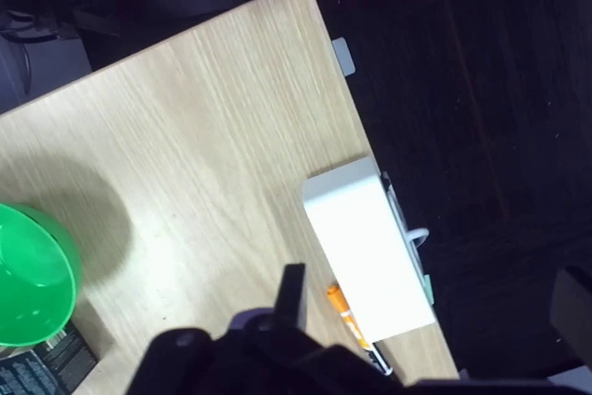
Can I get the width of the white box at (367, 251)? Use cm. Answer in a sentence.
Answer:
The real width of the white box at (367, 251) is roughly 7.6 centimeters.
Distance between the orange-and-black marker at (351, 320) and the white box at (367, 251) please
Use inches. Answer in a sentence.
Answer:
The Euclidean distance from the orange-and-black marker at (351, 320) to the white box at (367, 251) measures 4.2 inches.
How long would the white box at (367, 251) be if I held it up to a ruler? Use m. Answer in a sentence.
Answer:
The span of the white box at (367, 251) along its longest direction is 0.178 meters.
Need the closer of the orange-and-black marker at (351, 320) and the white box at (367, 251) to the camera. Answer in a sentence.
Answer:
Between the orange-and-black marker at (351, 320) and the white box at (367, 251), the one more in the foreground is the white box.
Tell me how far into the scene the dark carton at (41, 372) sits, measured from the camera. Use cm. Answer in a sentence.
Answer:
The distance between the lens and the dark carton at (41, 372) is 48.4 centimeters.
